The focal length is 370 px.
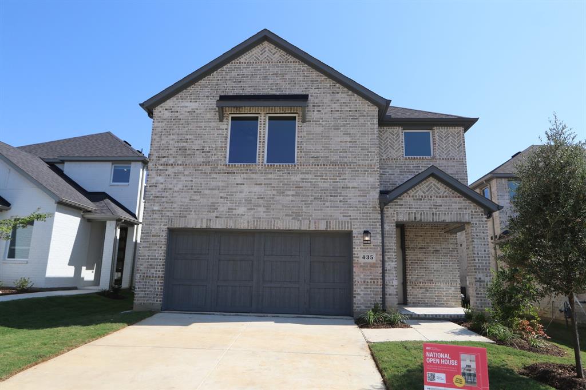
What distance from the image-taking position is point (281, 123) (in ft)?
39.6

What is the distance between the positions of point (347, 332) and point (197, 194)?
6.05 metres

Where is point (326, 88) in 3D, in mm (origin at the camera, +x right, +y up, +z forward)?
(1083, 3435, 12031)

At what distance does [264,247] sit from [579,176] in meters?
7.87

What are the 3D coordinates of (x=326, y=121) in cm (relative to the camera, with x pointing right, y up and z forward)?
(106, 234, 1182)

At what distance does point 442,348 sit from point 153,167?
10.0 m

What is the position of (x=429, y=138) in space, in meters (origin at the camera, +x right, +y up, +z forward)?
(4.73, 1.97, 12.88)

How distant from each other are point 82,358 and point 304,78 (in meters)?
9.65

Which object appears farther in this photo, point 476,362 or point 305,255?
point 305,255

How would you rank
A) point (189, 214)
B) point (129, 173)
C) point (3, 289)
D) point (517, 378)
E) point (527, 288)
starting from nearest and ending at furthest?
point (517, 378) < point (527, 288) < point (189, 214) < point (3, 289) < point (129, 173)

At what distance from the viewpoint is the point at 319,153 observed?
11586mm

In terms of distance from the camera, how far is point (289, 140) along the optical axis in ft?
39.0

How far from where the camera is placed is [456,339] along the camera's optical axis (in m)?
8.13

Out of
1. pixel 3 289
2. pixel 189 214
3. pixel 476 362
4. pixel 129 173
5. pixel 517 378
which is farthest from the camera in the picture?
pixel 129 173

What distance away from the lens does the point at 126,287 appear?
1853 cm

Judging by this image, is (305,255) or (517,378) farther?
(305,255)

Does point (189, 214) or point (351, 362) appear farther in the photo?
point (189, 214)

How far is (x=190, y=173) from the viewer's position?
11.7 meters

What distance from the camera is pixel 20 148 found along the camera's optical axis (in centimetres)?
2120

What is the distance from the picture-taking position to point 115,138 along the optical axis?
72.1 feet

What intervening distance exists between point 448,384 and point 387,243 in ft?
21.9

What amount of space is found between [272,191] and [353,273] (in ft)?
11.3

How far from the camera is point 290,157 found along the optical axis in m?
11.7
